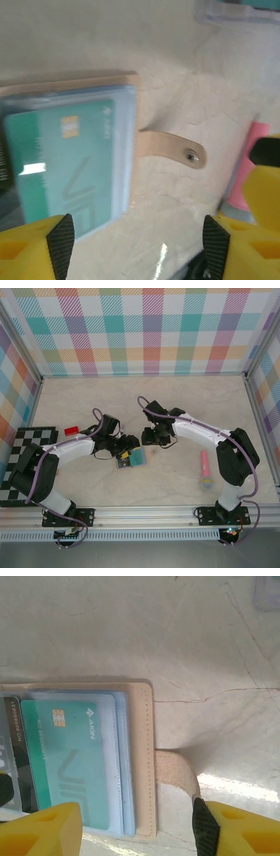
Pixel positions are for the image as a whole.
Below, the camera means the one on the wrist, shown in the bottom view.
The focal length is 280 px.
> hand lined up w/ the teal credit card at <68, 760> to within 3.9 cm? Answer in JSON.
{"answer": false}
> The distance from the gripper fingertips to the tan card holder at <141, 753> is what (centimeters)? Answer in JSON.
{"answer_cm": 7.9}
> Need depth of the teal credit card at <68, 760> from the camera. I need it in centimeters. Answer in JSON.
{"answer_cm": 17.6}
